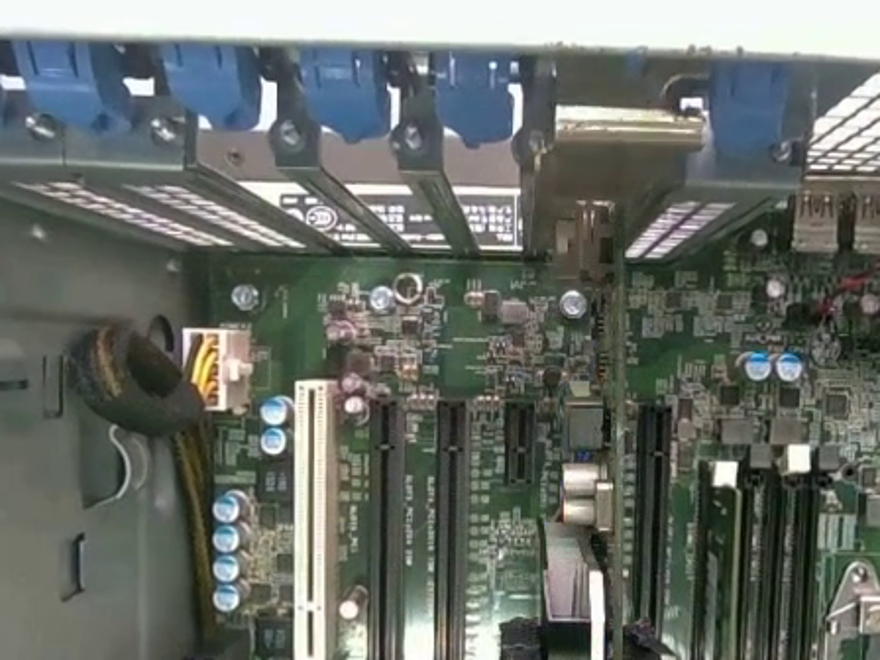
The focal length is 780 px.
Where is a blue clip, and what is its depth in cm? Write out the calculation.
Pixel: (215, 81)
Edge pixels: (169, 87), (260, 87)
Size in the image = 260 - 169 = 91 px
Real size ≈ 1.3 cm
Depth = focal length · real size / size in the image = 780 · 1.3 / 91 = 11.1 cm
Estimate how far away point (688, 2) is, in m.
0.086
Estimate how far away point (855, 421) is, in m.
0.240
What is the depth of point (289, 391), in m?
0.237
